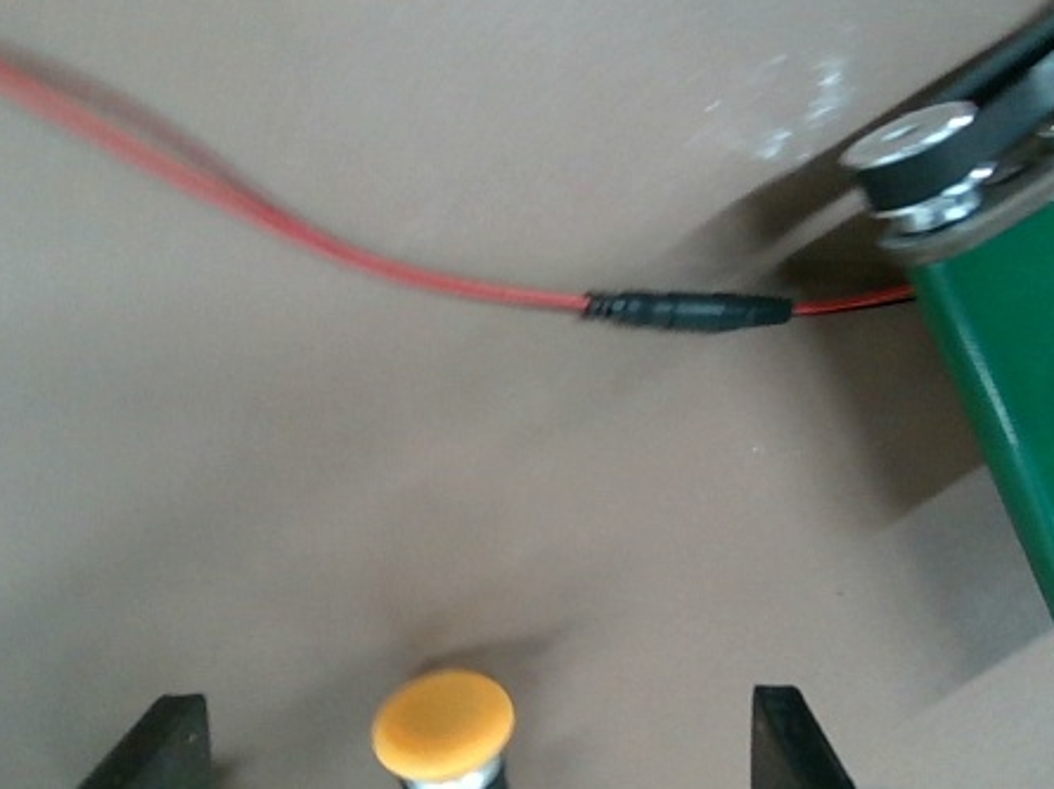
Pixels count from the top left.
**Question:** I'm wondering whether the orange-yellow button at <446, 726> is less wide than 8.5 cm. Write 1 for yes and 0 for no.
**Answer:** 1

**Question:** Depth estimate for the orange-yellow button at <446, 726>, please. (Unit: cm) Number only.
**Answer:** 24.9

